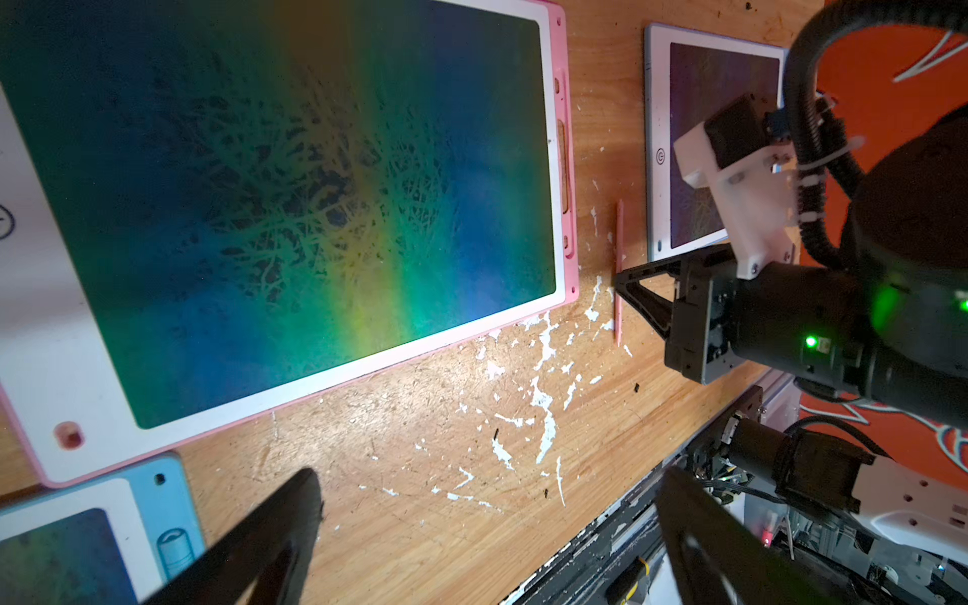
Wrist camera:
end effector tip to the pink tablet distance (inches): 5.7
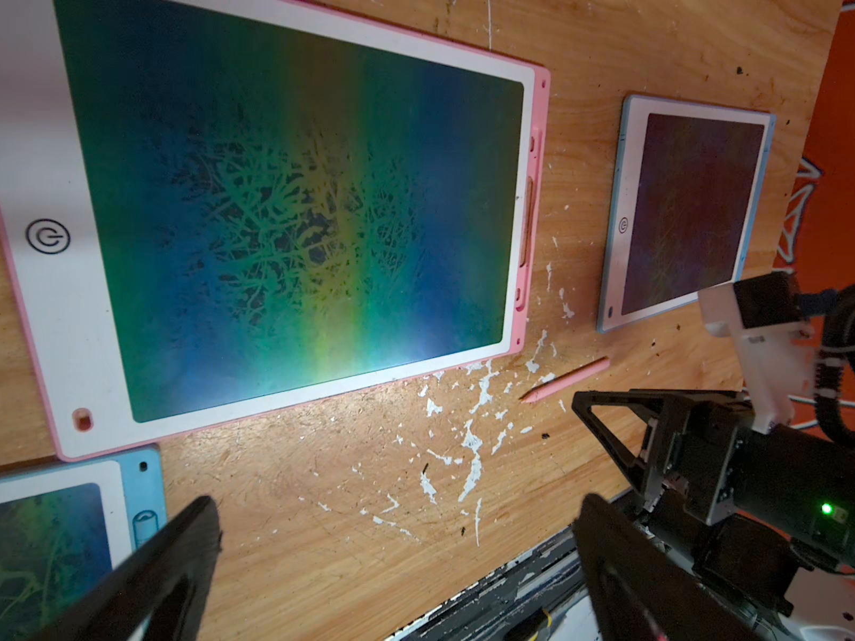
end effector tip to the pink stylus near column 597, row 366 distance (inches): 12.5
